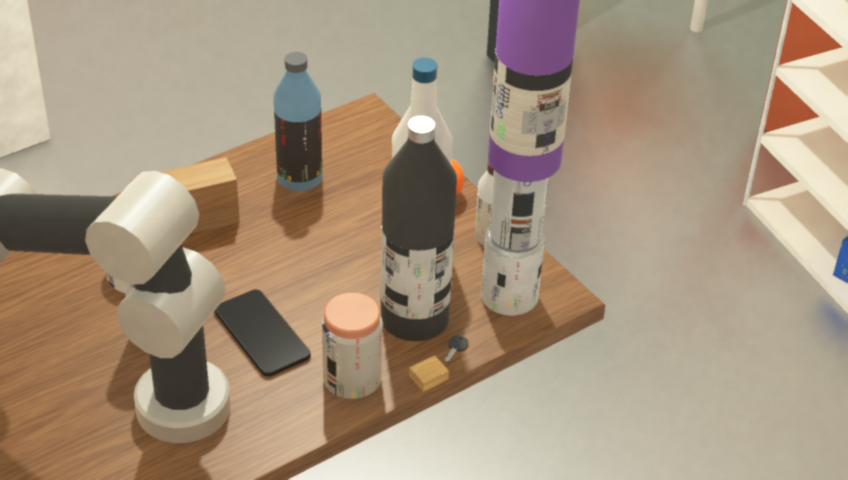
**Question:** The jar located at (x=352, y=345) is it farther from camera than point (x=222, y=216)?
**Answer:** no

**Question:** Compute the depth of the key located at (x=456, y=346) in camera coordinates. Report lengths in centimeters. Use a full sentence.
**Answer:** The key located at (x=456, y=346) sits 195 centimeters from the camera.

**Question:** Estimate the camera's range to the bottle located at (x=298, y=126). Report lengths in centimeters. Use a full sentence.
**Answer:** Judging by eye, the bottle located at (x=298, y=126) is 209 centimeters from the camera.

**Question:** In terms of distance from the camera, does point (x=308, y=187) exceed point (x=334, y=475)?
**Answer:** no

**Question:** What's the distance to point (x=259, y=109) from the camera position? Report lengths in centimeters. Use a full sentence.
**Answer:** Relative to the camera, point (x=259, y=109) sits at a depth of 336 centimeters.

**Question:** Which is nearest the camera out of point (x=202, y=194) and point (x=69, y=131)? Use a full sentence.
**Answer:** Of the two, point (x=202, y=194) and point (x=69, y=131), the one nearest the camera is point (x=202, y=194).

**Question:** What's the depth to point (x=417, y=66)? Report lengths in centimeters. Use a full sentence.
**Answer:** From where the picture was taken, point (x=417, y=66) is about 189 centimeters away.

